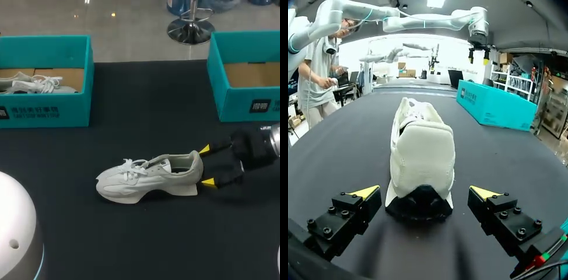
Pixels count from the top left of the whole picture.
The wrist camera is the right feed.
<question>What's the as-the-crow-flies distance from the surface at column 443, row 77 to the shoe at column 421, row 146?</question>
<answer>about 80.1 inches</answer>
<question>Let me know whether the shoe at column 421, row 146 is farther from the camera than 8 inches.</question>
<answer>no</answer>
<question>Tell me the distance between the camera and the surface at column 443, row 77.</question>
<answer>about 71.7 inches</answer>
